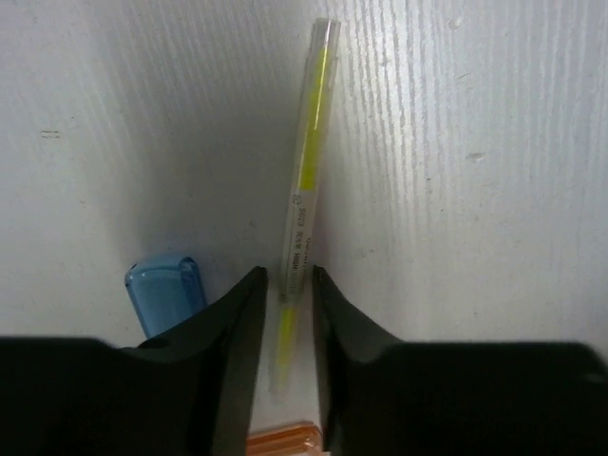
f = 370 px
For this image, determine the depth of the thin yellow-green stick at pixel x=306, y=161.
13.2 cm.
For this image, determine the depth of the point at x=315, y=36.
11.8 cm.
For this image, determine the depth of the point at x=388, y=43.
11.9 cm.
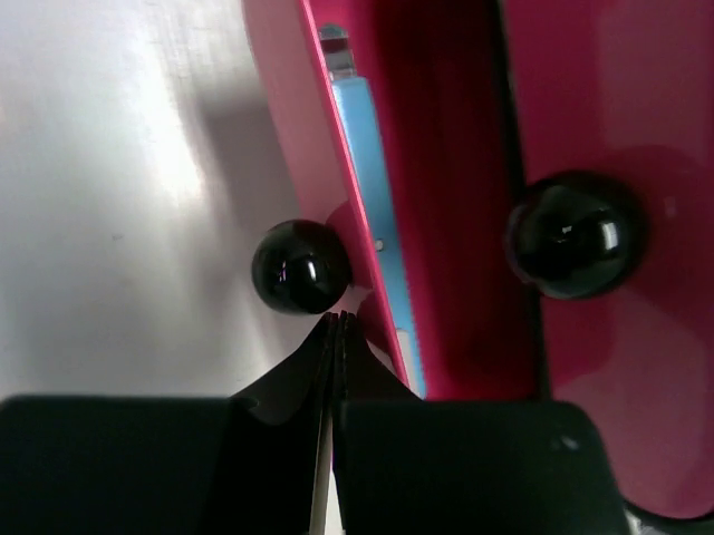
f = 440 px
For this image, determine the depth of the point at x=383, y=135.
17.3 cm.
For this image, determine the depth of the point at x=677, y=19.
8.4 cm.
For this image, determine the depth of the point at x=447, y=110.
17.2 cm.
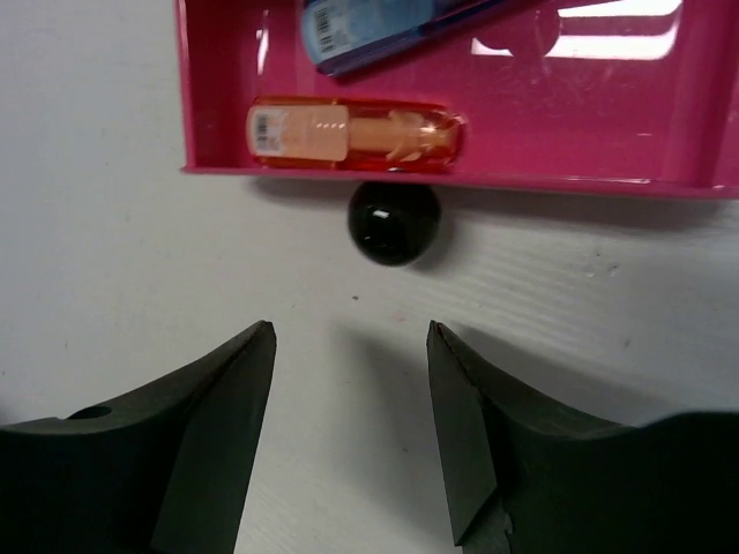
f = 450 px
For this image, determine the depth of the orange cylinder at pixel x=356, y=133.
15.3 cm.
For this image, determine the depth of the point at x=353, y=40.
15.0 cm.
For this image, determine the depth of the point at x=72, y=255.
30.0 cm.
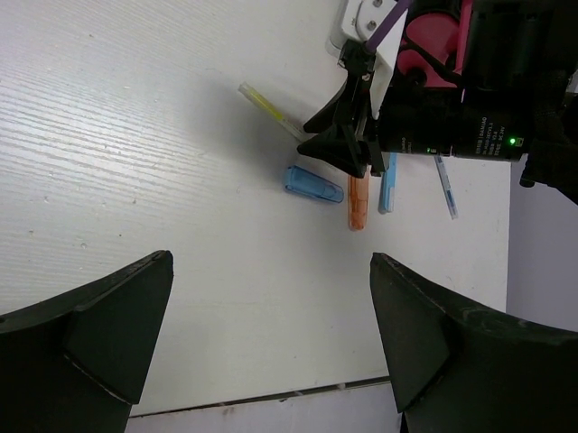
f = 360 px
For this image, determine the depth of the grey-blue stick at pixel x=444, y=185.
57.9 cm.
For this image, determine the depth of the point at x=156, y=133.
30.2 cm.
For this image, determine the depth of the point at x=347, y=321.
43.7 cm.
